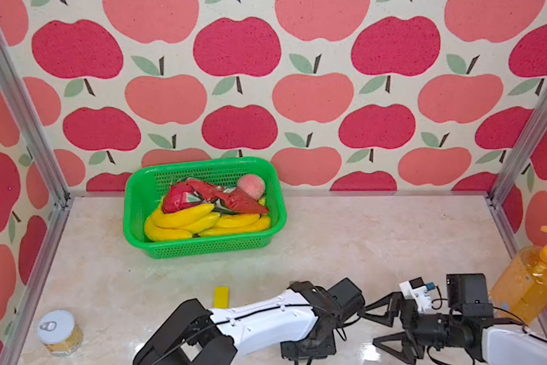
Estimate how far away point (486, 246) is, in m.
1.134
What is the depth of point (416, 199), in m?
1.236
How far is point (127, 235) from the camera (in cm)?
102.9
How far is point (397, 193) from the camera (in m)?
1.281
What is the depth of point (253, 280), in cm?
107.2
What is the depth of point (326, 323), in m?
0.691
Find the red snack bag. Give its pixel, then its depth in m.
(193, 193), 1.099 m
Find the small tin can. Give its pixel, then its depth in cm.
(58, 330), 91.8 cm
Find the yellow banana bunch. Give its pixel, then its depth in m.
(190, 222), 1.064 m
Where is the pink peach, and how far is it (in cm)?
(254, 184), 115.6 cm
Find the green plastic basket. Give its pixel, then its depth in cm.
(147, 183), 115.3 cm
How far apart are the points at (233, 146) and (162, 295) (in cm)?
42.1
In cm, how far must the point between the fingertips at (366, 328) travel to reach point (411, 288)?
11.6
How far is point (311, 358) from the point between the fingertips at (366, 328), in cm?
14.1
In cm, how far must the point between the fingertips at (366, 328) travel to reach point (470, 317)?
20.0
